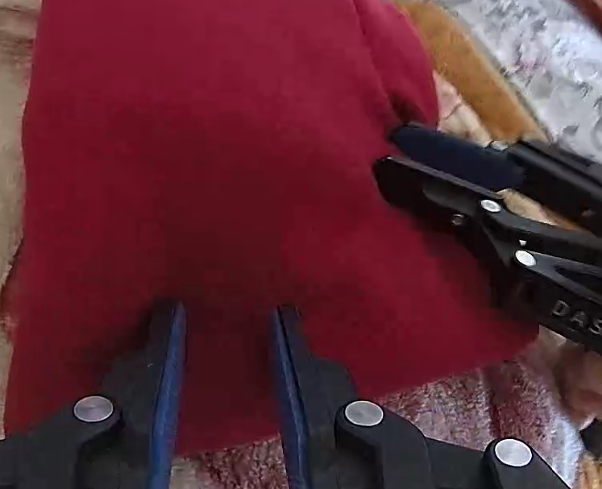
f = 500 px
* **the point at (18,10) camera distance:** 7.2 in.
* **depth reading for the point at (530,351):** 9.0 in.
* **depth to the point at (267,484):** 5.1 in.
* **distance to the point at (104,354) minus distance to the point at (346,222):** -1.8 in.
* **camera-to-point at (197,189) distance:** 4.9 in.
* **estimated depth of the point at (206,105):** 5.0 in.
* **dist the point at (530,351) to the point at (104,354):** 8.0 in.
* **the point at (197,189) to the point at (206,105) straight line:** 0.9 in.
